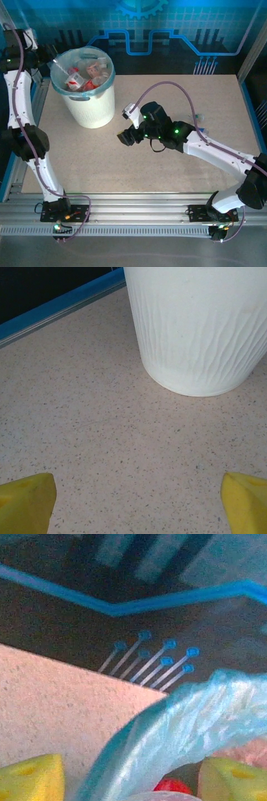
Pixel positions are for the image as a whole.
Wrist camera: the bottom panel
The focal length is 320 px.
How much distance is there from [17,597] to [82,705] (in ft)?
0.592

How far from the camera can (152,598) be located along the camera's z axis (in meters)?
0.357

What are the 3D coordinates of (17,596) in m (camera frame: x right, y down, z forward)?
(-0.137, -0.083, 0.370)

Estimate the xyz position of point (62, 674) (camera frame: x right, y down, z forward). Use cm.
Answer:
(-10.6, 0.9, 47.8)

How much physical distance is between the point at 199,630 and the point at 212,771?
33.2 centimetres

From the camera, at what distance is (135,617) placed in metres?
0.387

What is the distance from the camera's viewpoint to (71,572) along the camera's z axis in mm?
331

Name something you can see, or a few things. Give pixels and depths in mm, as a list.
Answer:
- bag (193, 712): 171 mm

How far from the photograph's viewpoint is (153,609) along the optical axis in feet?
1.224

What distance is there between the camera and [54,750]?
0.425m

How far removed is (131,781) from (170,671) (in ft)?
1.145

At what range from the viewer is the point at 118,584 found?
0.342 metres

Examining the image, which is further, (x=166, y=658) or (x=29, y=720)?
(x=166, y=658)

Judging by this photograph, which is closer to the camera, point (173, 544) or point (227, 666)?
point (173, 544)

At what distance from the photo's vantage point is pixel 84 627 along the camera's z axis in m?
0.411

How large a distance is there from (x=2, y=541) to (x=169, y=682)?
321 millimetres

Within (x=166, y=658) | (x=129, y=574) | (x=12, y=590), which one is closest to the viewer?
(x=129, y=574)

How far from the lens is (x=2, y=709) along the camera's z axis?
0.418 m
